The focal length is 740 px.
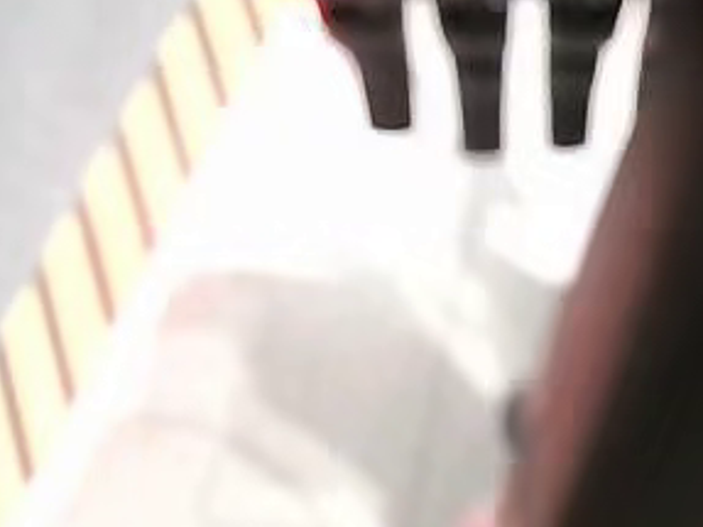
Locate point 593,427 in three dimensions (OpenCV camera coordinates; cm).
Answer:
(3.0, 2.1, 9.0)

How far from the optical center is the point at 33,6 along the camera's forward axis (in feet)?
1.950

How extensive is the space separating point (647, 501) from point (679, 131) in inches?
1.97

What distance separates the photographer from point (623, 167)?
77mm

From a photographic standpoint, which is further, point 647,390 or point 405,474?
point 405,474

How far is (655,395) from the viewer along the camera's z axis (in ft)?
0.261

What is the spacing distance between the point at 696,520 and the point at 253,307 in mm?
459

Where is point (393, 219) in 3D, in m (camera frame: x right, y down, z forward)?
(0.029, -0.031, 0.515)

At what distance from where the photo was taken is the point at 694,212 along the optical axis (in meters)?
0.064

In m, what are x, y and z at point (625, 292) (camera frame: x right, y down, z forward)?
(0.029, 0.003, 0.077)

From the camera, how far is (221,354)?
536 mm

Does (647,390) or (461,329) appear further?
(461,329)

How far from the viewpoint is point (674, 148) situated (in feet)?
0.212

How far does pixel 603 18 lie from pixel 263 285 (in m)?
0.437

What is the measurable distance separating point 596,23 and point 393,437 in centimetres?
41.7

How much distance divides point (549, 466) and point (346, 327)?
41.7 centimetres

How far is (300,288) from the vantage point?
0.528m

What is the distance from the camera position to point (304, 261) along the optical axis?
529mm

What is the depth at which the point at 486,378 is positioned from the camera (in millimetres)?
488

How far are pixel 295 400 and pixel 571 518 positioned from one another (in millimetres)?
427
